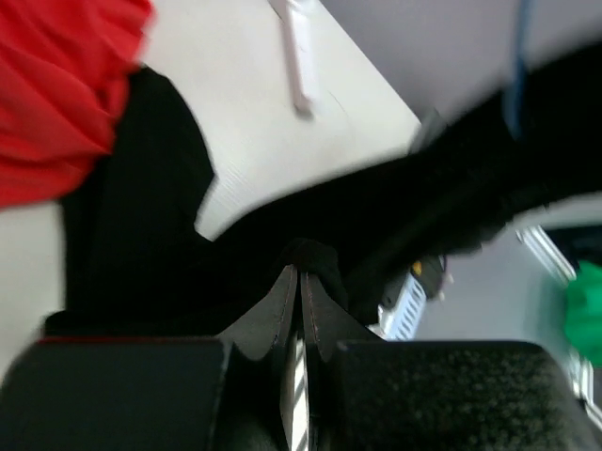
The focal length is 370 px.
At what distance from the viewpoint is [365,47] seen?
2.138ft

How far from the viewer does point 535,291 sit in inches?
27.72

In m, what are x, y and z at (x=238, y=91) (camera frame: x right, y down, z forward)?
(-0.076, -0.164, 0.433)

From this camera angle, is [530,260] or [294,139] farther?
[530,260]

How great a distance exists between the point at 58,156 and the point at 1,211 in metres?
0.06

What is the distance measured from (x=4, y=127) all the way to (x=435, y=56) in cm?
60.2

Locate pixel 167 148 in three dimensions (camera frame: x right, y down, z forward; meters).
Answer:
(-0.121, -0.073, 0.328)

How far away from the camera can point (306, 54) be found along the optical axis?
49.7cm

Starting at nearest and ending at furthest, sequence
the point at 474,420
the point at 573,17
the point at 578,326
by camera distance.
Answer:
the point at 474,420
the point at 573,17
the point at 578,326

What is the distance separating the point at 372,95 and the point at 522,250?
0.43m

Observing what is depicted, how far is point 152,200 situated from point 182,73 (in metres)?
0.17

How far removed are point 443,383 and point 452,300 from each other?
56.2 cm

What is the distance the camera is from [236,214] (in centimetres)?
38.4

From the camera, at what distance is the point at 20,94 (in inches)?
9.92

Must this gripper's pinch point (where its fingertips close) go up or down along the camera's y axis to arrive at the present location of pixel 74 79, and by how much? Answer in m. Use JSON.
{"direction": "up", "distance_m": 0.127}

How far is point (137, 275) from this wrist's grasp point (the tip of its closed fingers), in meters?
0.18

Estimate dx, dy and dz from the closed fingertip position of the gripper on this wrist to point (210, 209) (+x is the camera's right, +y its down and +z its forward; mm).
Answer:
(-91, -38, 218)

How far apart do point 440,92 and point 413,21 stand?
0.13m

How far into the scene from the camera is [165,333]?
0.849ft

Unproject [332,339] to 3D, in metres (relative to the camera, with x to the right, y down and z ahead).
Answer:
(0.006, 0.023, 0.077)

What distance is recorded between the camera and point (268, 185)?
41.7 centimetres

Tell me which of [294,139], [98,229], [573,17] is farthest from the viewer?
[573,17]

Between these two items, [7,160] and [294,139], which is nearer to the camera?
[7,160]

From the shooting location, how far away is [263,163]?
42.3 centimetres

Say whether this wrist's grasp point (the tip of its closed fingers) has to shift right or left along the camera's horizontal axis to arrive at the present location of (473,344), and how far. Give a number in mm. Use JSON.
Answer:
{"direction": "right", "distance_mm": 17}

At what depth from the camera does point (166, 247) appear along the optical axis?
299 mm

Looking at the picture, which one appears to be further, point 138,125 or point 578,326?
point 578,326
